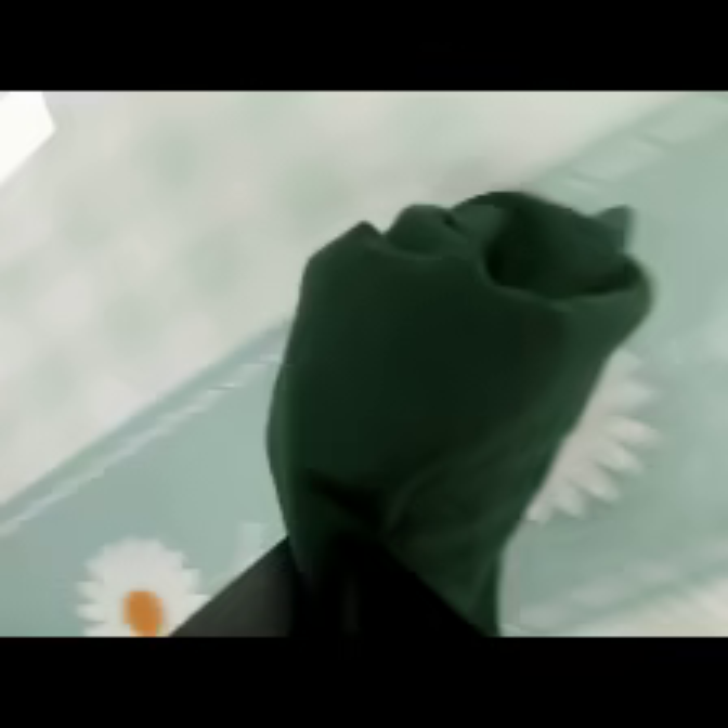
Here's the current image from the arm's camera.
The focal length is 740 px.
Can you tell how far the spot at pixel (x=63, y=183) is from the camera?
Estimated at 53.2 cm.
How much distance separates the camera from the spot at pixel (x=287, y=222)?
47.3 cm.
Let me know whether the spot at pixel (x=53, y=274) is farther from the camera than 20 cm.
yes
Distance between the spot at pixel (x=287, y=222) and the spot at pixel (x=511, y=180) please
Estimated: 13.9 cm.
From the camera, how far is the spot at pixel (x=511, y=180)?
42.0 cm from the camera.
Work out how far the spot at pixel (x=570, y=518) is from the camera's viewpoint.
It's about 42.8 cm away.
